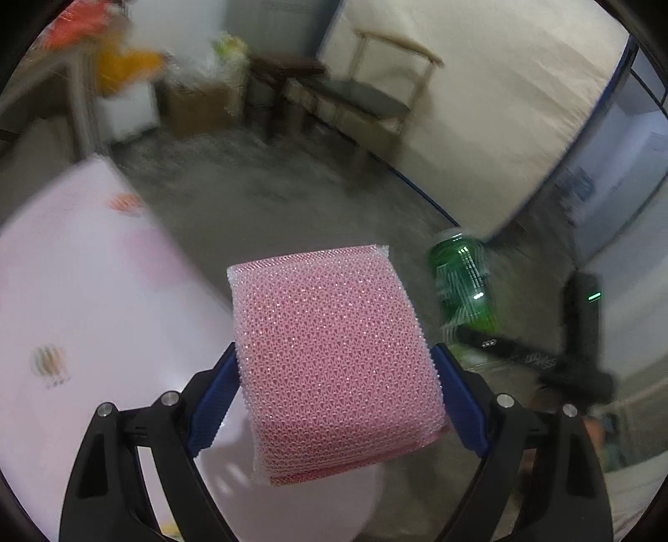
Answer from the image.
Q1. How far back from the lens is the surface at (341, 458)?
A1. 8.1 cm from the camera.

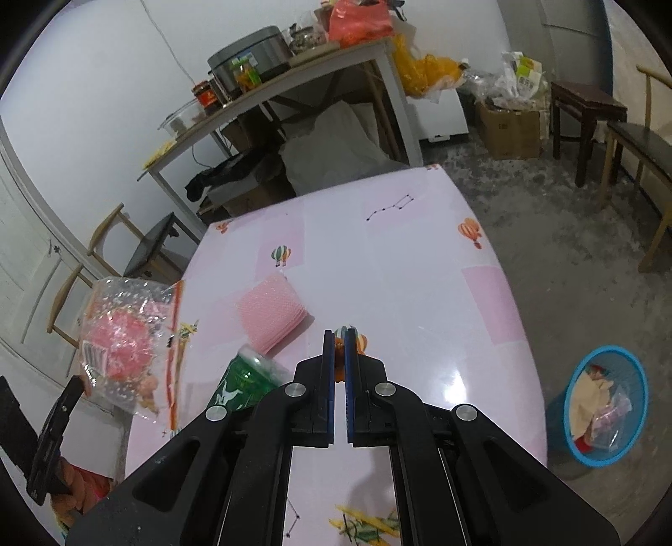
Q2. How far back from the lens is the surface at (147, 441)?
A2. 24.0 cm from the camera.

